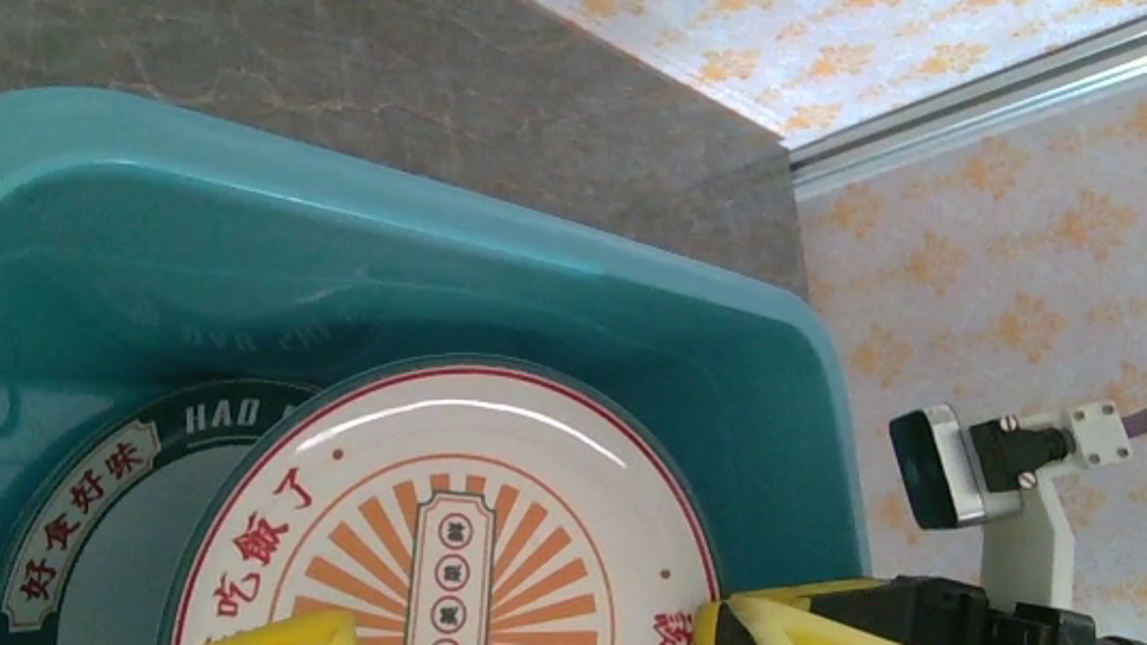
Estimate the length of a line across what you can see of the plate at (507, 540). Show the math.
Actual span: about 16.3 cm
Edges: (175, 600), (699, 606)
Span in the image = sqrt((699 - 175)^2 + (606 - 600)^2) = 524 px
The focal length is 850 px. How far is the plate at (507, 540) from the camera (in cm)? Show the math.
Depth = focal length * actual span / span in the image = 850 * 16.3 / 524 = 26.4 cm
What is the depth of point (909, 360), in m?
0.761
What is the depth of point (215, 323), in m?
0.259
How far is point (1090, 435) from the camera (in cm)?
26.5
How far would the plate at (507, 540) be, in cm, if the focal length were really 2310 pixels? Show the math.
Depth = focal length * actual span / span in the image = 2310 * 16.3 / 524 = 71.9 cm
